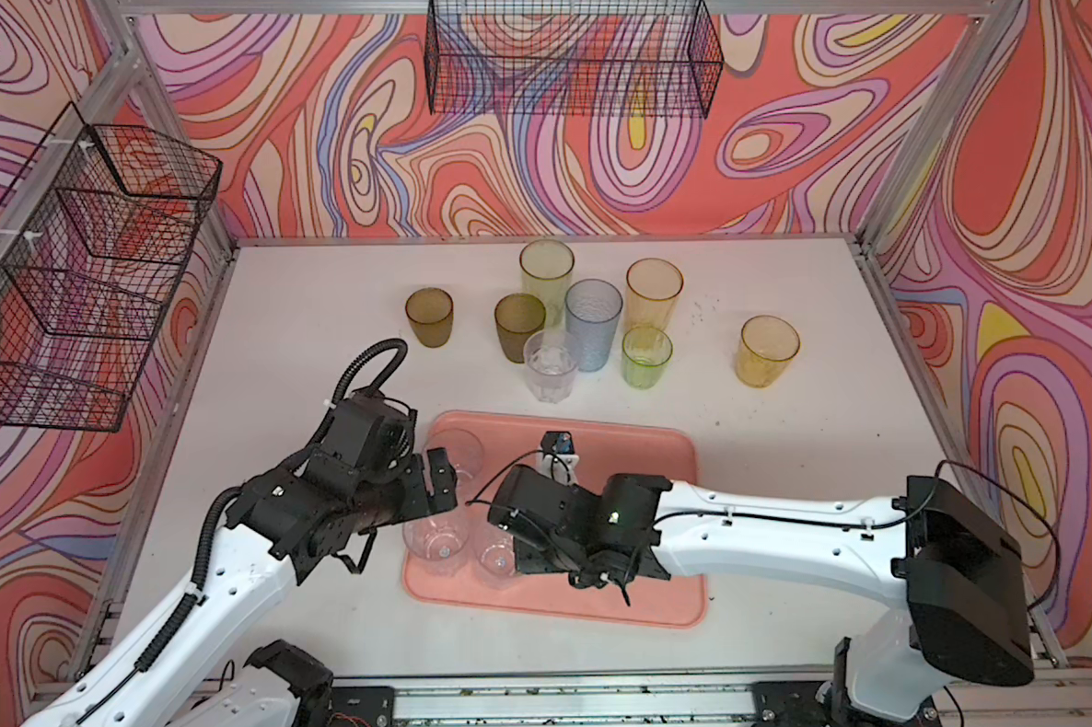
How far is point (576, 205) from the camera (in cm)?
122.5
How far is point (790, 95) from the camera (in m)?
1.049
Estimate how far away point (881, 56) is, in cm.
100.5
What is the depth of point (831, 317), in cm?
112.0
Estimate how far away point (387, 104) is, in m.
1.062
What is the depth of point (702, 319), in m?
1.118
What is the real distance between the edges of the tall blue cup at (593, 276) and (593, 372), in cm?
15.0
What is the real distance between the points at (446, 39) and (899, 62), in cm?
67.5
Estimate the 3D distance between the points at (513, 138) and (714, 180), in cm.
36.2
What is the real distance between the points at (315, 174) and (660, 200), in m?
0.608
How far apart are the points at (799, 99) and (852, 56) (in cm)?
9.1
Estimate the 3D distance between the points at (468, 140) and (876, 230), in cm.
75.7
